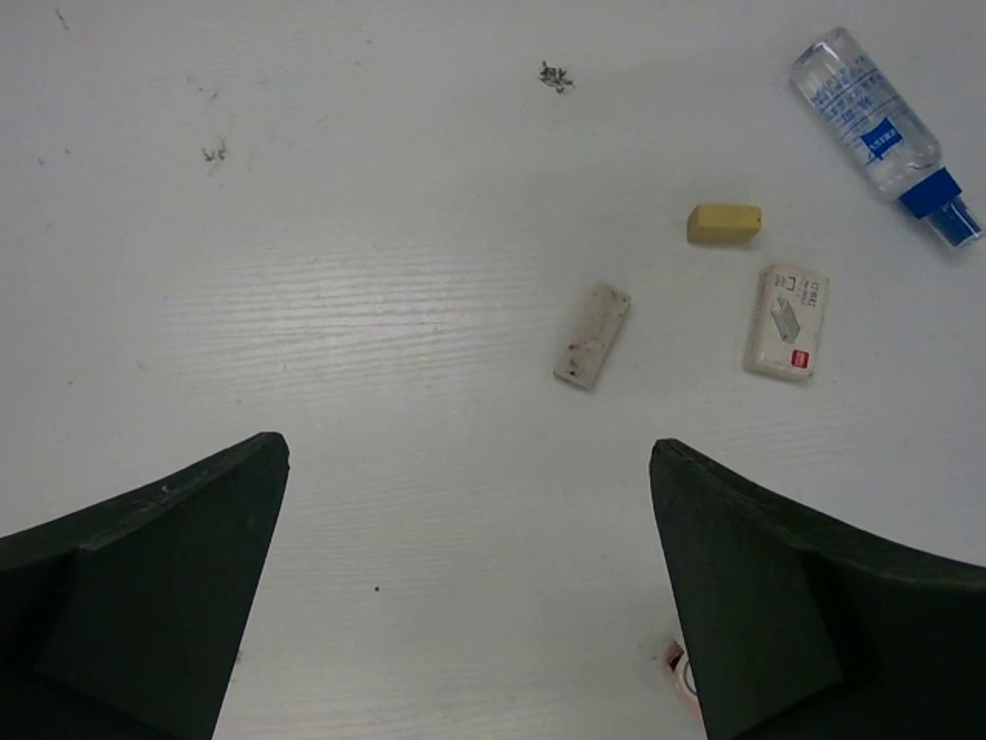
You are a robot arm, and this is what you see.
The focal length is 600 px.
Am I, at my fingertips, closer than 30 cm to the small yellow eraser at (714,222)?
Yes

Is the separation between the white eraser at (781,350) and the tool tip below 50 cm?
Yes

